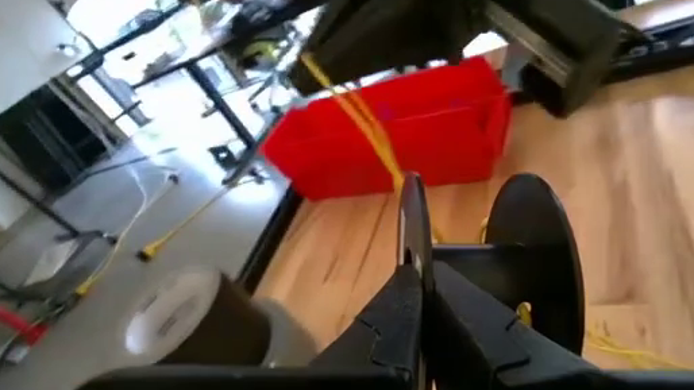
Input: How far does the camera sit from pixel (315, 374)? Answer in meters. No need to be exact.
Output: It's 0.04 m away.
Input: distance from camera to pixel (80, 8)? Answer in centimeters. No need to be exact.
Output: 367 cm.
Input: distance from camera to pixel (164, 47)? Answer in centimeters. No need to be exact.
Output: It's roughly 270 cm from the lens.
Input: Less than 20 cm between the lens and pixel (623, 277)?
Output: no
